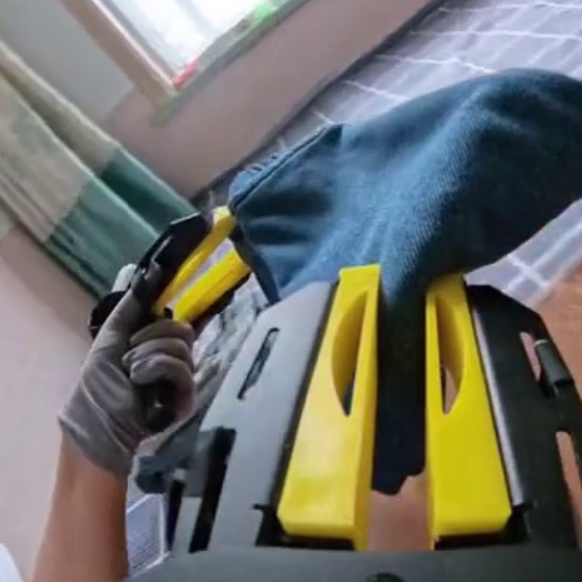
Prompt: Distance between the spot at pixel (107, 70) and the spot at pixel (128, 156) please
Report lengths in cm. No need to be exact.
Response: It comes to 40 centimetres.

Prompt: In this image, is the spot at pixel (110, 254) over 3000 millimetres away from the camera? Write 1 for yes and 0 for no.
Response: 0

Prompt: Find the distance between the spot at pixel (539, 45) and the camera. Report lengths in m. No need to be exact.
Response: 0.84 metres, roughly.

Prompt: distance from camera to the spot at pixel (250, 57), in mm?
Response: It's about 1636 millimetres away.

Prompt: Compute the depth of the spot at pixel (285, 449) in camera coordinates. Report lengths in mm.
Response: Estimated at 74 millimetres.

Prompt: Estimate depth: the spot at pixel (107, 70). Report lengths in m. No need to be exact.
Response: Maybe 1.57 metres.

